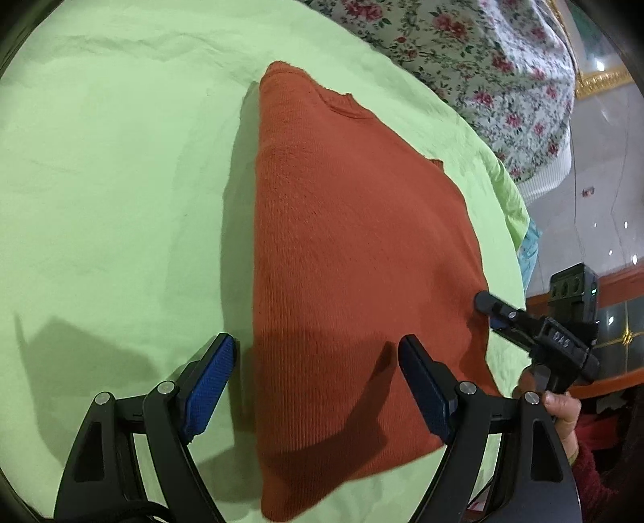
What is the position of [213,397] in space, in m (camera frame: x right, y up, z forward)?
(-0.041, -0.051, 0.085)

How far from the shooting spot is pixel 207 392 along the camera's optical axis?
0.08m

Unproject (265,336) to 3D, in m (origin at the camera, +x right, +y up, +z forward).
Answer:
(-0.022, -0.028, 0.104)

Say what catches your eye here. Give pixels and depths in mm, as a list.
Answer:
- orange sweater (354, 258): 125 mm
- light green sheet (121, 181): 92 mm

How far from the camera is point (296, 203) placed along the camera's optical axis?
0.375ft

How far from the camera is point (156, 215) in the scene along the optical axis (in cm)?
10.4

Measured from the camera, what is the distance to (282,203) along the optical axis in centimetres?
11.3

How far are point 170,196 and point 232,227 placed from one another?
39 millimetres

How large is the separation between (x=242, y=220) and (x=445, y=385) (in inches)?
5.02

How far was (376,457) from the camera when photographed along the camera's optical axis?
12.0 centimetres

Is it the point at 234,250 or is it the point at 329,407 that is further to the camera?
the point at 234,250

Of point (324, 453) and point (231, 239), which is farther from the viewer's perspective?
point (231, 239)

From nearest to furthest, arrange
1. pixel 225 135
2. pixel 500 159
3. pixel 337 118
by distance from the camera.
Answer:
pixel 225 135, pixel 337 118, pixel 500 159

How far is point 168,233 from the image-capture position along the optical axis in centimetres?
10.8

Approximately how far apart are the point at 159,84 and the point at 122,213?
0.319ft

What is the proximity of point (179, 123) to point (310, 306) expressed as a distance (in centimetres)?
13.2

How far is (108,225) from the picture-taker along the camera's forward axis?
3.42 inches

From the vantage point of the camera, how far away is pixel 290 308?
10.4 cm
